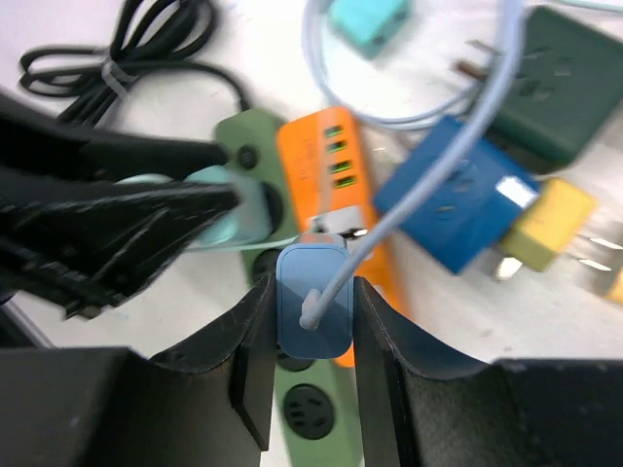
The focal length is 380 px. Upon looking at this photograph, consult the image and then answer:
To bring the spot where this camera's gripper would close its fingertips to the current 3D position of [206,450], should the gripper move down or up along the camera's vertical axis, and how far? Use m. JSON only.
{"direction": "down", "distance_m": 0.017}

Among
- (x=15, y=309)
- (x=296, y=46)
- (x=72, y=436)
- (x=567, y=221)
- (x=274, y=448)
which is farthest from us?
(x=15, y=309)

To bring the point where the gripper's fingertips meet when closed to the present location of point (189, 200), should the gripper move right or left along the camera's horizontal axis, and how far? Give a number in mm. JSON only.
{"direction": "left", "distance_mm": 61}

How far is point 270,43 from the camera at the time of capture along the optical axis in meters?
0.270

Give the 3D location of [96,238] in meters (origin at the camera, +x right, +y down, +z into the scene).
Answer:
(-0.103, 0.000, 0.176)

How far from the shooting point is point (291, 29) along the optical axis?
265 mm

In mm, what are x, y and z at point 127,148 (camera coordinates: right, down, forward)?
(-99, -47, 196)

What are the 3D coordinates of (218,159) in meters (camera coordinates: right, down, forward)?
(-0.058, -0.046, 0.219)

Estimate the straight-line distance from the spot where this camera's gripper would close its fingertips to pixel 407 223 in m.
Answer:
0.068

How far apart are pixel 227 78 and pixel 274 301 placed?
0.676 feet

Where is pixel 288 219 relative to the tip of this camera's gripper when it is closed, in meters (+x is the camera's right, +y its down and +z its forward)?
(-0.018, -0.031, 0.095)

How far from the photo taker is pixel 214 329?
0.305ft

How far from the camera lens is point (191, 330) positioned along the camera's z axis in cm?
31.4

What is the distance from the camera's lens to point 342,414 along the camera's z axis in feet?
0.783

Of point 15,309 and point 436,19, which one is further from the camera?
point 15,309

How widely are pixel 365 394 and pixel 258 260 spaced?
6.60 inches

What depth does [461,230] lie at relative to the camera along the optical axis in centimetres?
18.4

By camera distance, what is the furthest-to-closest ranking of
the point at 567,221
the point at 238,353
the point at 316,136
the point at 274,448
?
the point at 274,448 > the point at 316,136 > the point at 567,221 > the point at 238,353

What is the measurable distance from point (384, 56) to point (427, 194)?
0.378 ft

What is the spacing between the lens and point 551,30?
0.167m

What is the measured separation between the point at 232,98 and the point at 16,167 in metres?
0.148

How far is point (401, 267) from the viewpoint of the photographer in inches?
9.95

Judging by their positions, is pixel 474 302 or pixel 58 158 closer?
pixel 58 158

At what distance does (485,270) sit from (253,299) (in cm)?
17.1

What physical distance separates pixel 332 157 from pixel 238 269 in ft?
0.389

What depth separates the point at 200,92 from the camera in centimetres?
29.3

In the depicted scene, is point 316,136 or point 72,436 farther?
point 316,136
